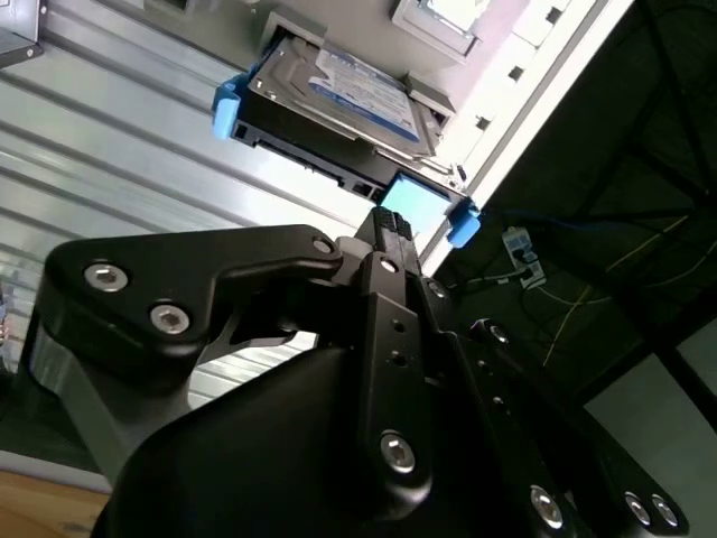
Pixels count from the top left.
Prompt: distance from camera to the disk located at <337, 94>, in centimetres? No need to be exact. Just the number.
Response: 21

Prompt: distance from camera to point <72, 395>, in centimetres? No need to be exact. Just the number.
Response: 7

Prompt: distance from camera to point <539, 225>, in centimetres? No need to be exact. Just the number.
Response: 131

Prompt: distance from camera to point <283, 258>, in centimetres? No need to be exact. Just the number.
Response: 10

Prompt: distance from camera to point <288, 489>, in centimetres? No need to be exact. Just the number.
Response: 6

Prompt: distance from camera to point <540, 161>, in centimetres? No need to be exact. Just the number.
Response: 121

